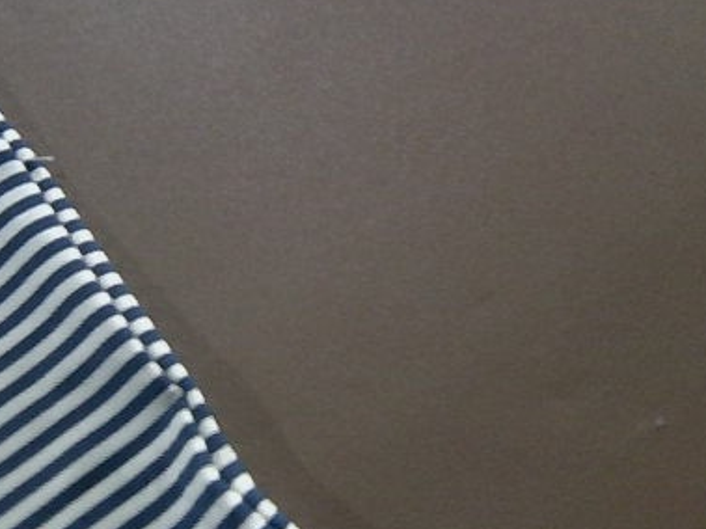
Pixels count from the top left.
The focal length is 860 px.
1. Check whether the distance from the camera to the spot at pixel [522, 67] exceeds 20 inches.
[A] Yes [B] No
B
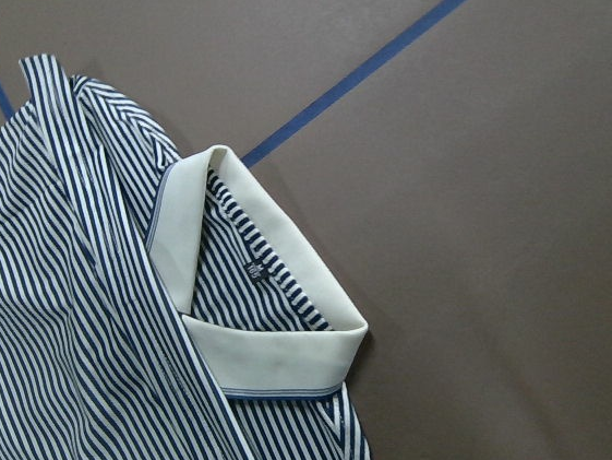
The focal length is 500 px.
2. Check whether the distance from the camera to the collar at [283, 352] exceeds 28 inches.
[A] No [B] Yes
A
